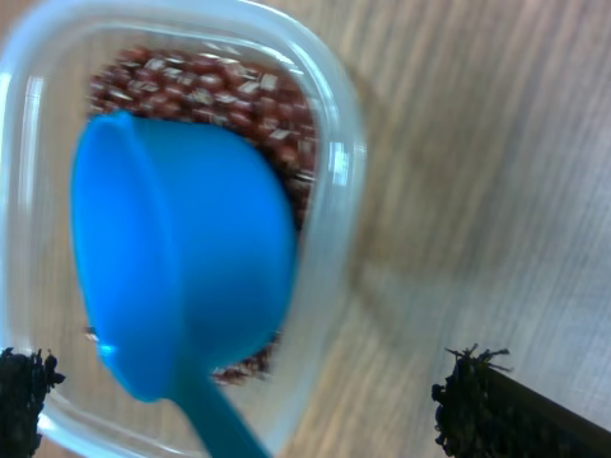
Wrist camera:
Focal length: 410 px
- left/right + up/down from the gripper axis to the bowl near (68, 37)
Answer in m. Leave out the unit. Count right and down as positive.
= -0.06, -0.07
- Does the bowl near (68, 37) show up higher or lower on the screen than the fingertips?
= higher
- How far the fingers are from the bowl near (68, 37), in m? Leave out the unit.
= 0.12
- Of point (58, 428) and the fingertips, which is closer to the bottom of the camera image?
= point (58, 428)
